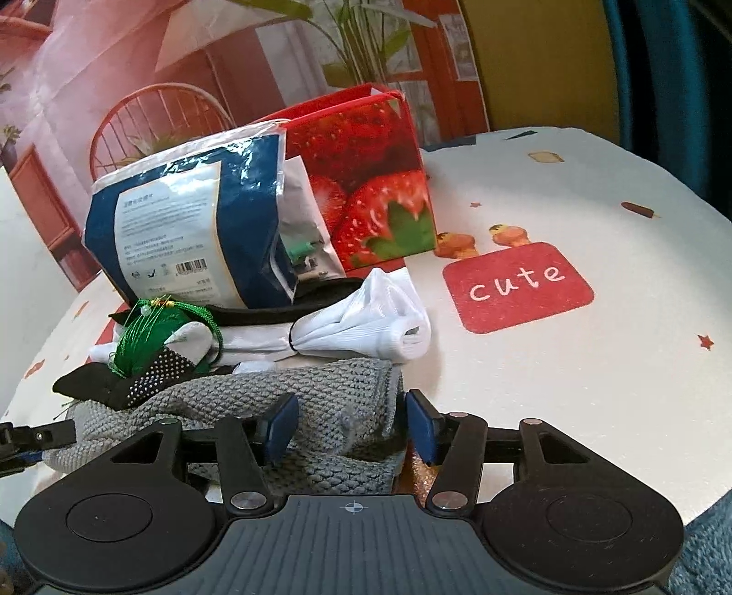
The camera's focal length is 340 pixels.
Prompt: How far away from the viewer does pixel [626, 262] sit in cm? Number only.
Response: 19.5

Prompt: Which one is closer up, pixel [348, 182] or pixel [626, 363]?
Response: pixel [626, 363]

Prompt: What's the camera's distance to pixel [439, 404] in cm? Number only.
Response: 17.2

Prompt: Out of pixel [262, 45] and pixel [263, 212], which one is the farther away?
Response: pixel [262, 45]

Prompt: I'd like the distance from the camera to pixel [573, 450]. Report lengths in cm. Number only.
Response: 6.9

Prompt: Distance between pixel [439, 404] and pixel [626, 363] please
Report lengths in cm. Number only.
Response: 11.1

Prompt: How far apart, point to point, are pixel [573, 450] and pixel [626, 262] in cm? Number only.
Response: 21.2

